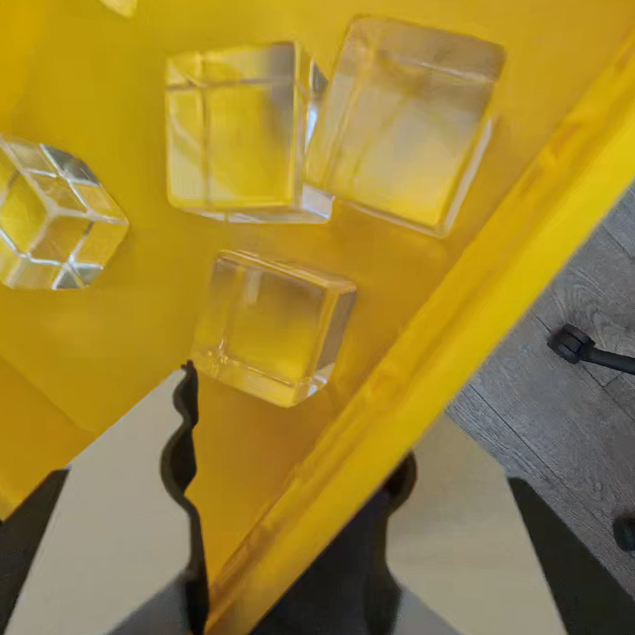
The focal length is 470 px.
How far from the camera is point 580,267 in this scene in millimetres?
871

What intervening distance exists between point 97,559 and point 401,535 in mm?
49

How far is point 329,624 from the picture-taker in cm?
23.6

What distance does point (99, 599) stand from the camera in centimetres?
5.9

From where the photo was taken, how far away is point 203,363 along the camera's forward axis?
0.464 ft

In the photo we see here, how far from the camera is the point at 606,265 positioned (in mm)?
866

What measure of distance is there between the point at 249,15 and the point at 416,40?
7.2 cm

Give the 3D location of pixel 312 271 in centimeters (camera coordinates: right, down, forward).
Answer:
(-0.2, -1.2, 14.1)

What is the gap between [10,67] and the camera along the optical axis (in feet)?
0.635

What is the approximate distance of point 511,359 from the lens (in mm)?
894

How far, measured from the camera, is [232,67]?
0.131 metres

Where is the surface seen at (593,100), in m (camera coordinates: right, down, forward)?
(0.046, -0.035, 0.090)

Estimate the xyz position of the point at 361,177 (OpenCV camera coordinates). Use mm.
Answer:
(10, -31, 118)

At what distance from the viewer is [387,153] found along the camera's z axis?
0.116 meters
